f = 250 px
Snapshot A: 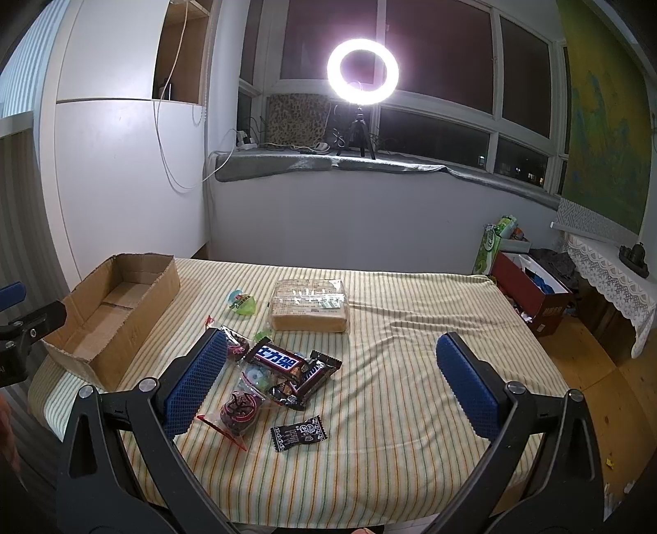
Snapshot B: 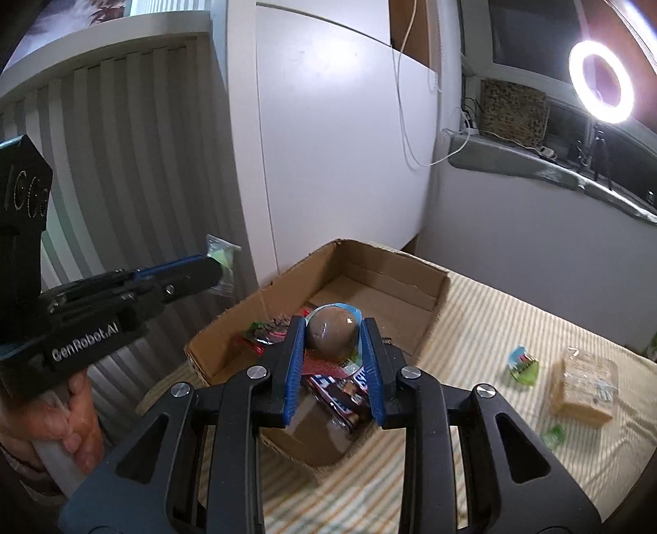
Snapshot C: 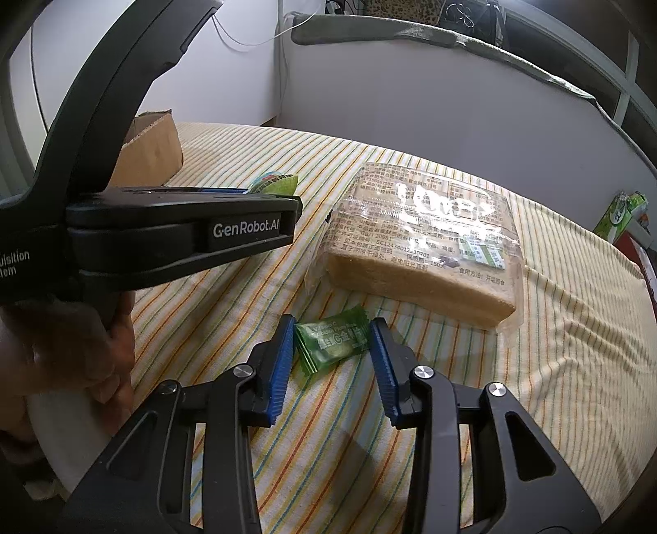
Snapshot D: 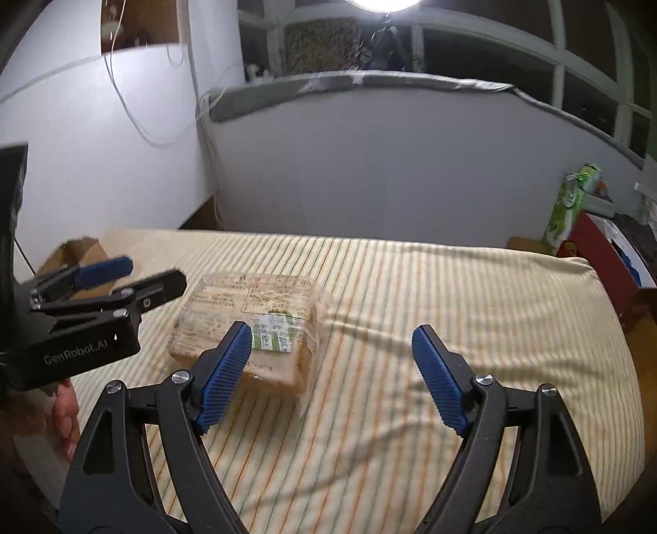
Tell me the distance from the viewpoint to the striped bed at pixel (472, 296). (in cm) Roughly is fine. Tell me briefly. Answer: It's roughly 20 cm from the lens.
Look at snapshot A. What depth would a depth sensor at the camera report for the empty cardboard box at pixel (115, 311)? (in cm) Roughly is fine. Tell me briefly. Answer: Roughly 30 cm.
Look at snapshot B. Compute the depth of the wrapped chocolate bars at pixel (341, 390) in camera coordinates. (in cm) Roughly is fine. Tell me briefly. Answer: Depth: 18 cm.
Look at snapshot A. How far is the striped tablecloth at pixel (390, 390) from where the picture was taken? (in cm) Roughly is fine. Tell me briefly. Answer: It's roughly 25 cm from the lens.
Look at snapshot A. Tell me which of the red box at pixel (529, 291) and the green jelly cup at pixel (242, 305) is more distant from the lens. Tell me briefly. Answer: Probably the red box.
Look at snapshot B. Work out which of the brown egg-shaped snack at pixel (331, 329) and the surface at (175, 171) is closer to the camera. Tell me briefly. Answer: The brown egg-shaped snack at pixel (331, 329), I think.
